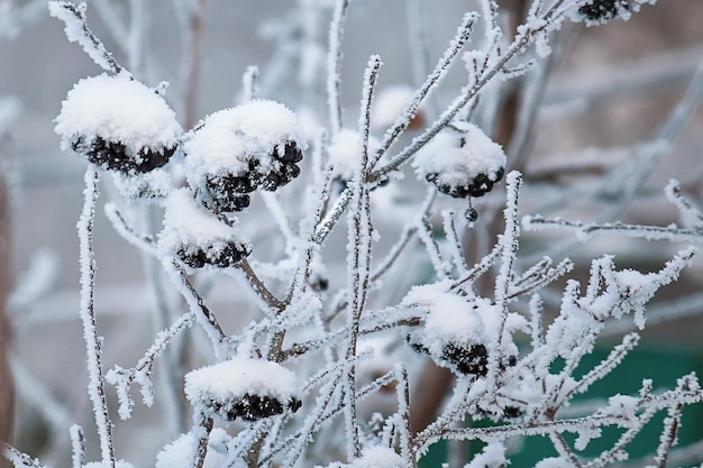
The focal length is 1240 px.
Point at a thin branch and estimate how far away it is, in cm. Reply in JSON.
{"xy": [197, 306], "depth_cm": 57.7}
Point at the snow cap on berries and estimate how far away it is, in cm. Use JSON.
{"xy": [118, 124], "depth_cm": 53.5}
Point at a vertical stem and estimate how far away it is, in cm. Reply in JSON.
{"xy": [358, 257], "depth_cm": 57.8}
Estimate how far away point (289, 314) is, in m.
0.577
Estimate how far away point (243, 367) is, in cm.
55.5
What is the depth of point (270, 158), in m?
0.549
